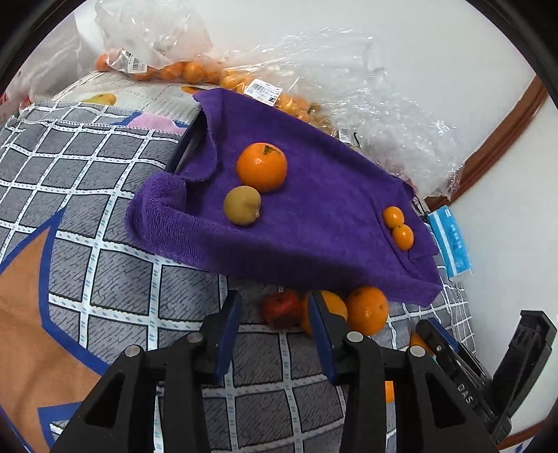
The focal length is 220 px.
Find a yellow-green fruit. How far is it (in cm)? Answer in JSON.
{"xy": [243, 202], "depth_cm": 13.9}
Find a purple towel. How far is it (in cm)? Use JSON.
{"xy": [320, 233], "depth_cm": 19.5}
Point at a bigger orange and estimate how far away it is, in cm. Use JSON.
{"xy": [262, 164], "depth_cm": 15.7}
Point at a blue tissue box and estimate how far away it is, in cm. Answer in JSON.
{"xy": [442, 222], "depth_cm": 36.0}
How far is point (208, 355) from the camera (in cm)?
6.9
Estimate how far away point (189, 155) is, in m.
0.149
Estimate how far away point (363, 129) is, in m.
0.315
